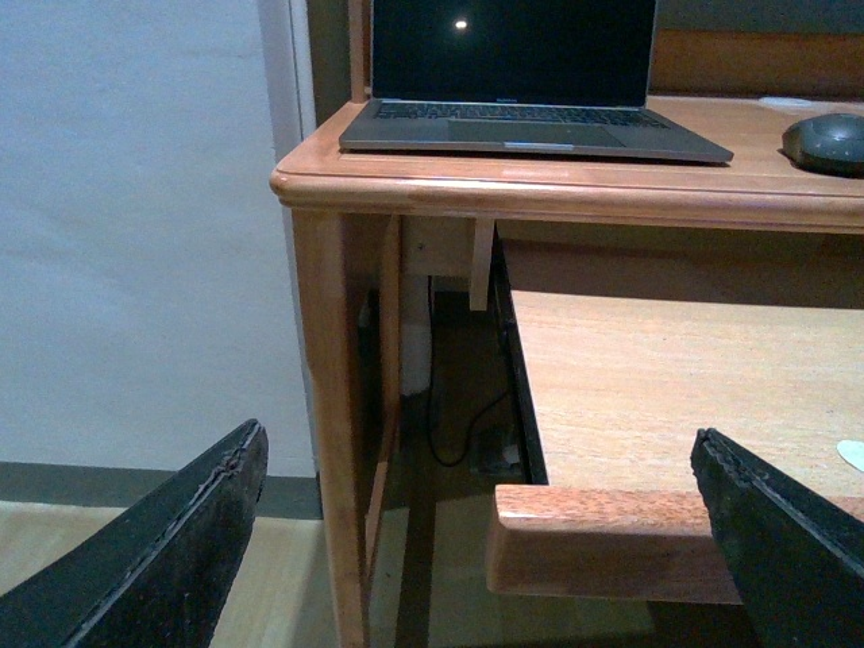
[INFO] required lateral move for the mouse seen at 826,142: right
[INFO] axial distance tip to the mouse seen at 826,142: 33.2 cm
